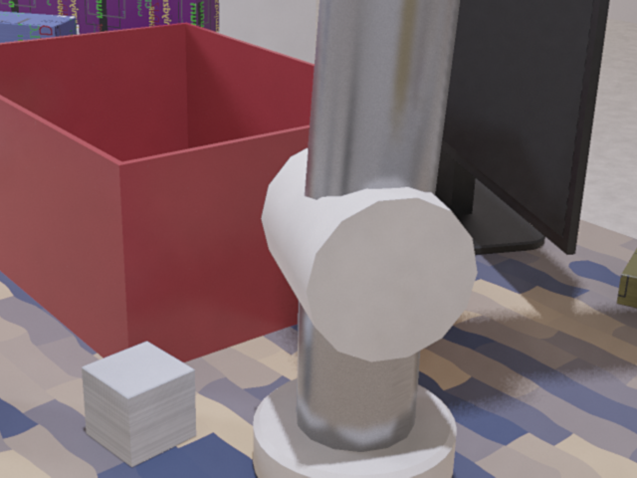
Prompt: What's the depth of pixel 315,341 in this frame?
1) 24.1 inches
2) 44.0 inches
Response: 1)

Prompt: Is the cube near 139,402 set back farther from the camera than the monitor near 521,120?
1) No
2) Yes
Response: 1)

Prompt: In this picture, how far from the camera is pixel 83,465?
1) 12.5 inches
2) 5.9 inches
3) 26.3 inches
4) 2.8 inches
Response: 3)

